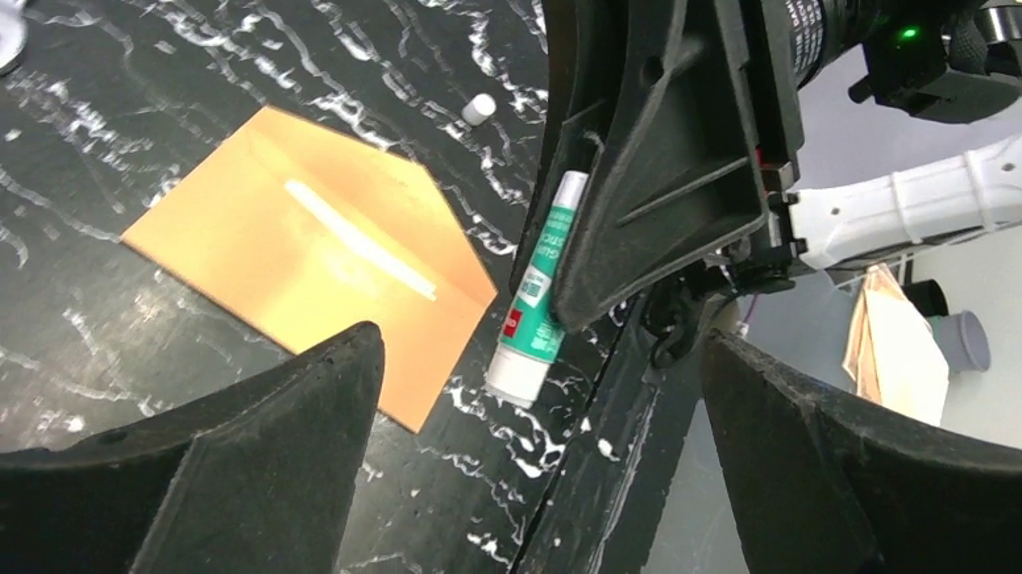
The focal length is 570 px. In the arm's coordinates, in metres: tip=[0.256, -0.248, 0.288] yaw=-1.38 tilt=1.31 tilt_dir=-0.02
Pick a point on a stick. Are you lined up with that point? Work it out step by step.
Stick: pixel (537, 298)
Going straight down, the gripper lands at: (275, 414)
Offset right in the picture ≈ 0.014 m
Offset up in the picture ≈ 0.017 m
Picture right, in the arm's axes = (cos(yaw), sin(yaw)) = (cos(-1.38), sin(-1.38)) = (0.190, -0.982)
Picture up, in the arm's axes = (-sin(yaw), cos(yaw)) = (0.982, 0.190)
Move = offset right × picture right + offset up × picture up = 0.014 × (0.190, -0.982) + 0.017 × (0.982, 0.190) = (0.019, -0.011) m
Target = tip + move = (0.256, -0.248) + (0.019, -0.011) = (0.275, -0.259) m
Length of the move = √(0.019² + (-0.011)²) = 0.022 m
Lined up (within 0.02 m)? 0.022 ≥ 0.02, so no
